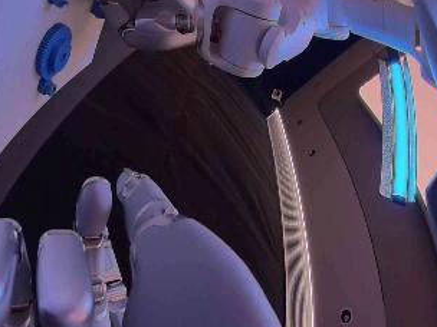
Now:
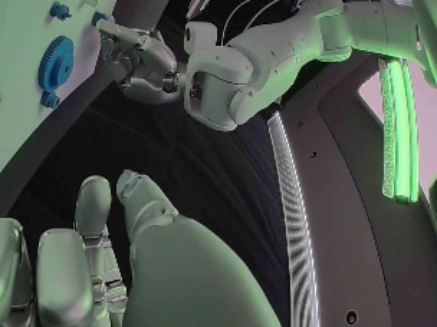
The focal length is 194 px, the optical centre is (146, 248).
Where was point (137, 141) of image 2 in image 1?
[135, 132]
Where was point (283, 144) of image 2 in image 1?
[282, 140]
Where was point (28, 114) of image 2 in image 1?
[24, 100]
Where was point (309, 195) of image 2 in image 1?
[307, 193]
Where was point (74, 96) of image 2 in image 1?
[71, 85]
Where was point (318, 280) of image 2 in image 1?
[313, 278]
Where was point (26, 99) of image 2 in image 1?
[23, 86]
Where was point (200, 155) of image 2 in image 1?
[198, 149]
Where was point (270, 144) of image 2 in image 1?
[269, 140]
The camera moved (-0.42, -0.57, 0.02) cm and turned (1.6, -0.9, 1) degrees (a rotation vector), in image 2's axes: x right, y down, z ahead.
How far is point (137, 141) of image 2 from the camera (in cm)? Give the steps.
In image 1: (135, 132)
Lens distortion: too large to triangulate
Depth by eye ~ 79.5 cm
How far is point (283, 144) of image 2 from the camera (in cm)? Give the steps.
In image 1: (282, 140)
Lens distortion: too large to triangulate
Depth by eye ~ 201.2 cm
